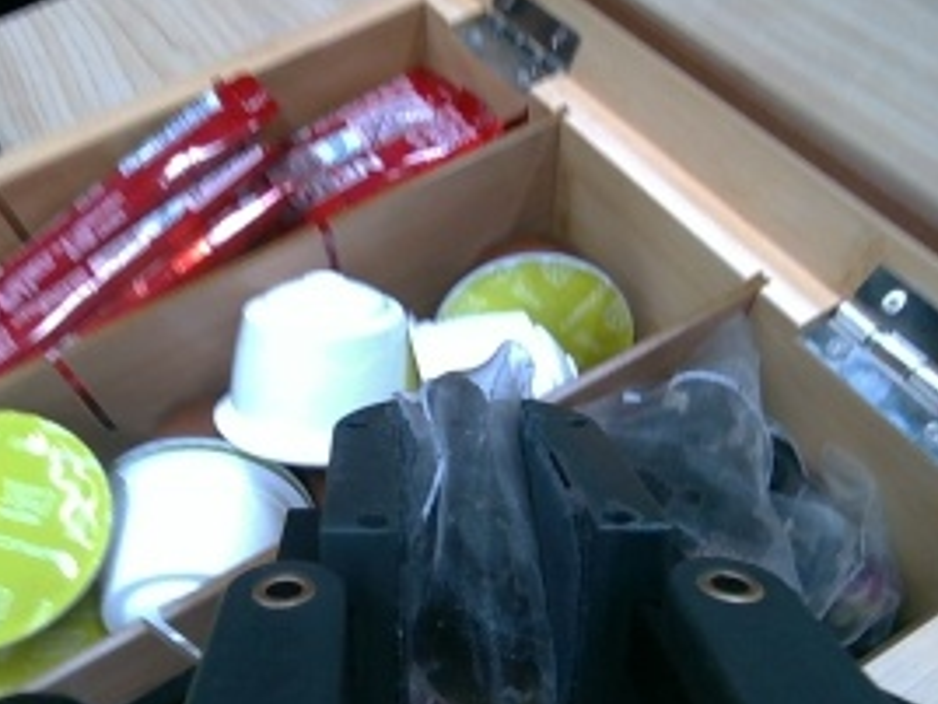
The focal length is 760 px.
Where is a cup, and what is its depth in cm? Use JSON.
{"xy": [320, 366], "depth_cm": 16.5}
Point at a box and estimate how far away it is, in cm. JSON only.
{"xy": [635, 173], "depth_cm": 18.0}
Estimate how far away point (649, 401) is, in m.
0.150
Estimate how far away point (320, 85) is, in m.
0.232
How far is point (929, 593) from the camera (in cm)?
15.1
